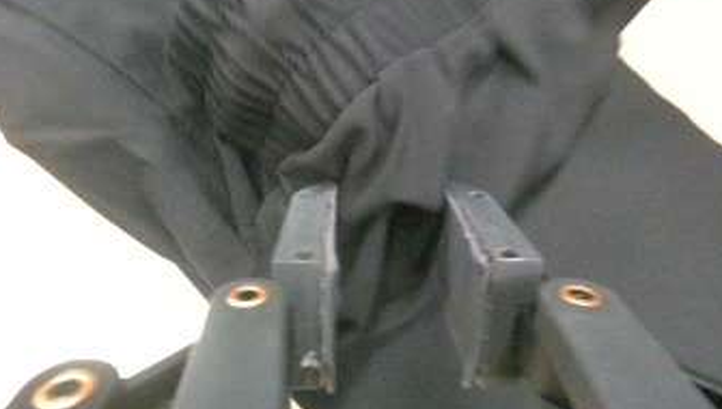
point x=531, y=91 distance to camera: 137 millimeters.
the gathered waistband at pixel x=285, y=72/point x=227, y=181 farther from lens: Point x=227, y=181.
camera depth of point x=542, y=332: 66 millimeters.
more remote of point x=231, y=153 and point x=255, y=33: Point x=231, y=153.
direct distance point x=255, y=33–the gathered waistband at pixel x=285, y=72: 10 millimeters.
